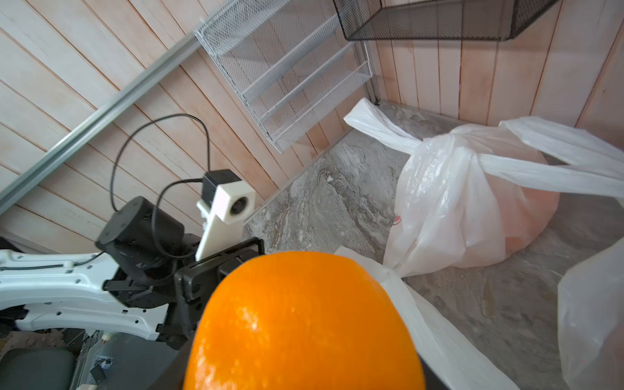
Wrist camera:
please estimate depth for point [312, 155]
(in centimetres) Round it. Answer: 78 centimetres or so.
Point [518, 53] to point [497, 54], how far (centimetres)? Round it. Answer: roughly 3 centimetres
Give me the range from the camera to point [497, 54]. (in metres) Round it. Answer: It's 0.41 metres away.
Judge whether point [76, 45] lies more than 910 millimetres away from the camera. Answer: no
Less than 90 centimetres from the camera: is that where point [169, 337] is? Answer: yes
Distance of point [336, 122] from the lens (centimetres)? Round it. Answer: I'd say 76 centimetres.
